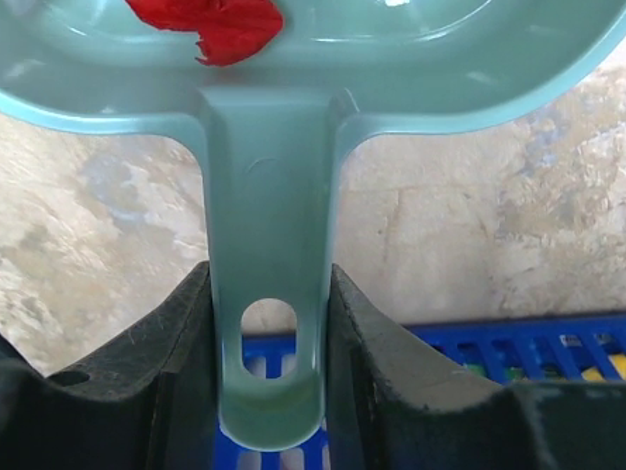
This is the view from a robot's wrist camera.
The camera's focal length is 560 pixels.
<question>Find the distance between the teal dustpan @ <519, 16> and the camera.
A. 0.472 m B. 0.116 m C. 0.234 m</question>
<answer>B. 0.116 m</answer>
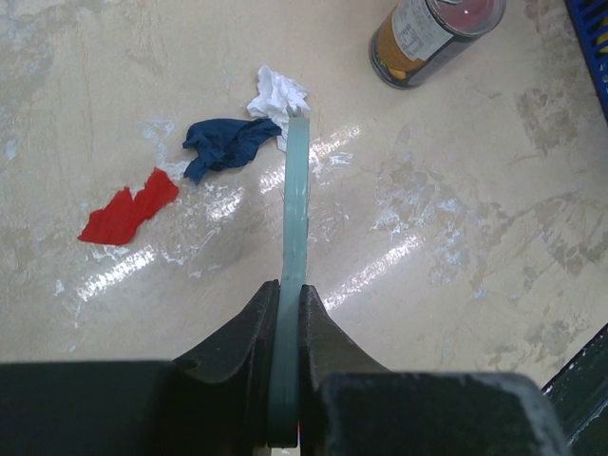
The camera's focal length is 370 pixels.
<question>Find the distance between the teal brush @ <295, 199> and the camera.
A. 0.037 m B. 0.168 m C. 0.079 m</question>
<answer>B. 0.168 m</answer>
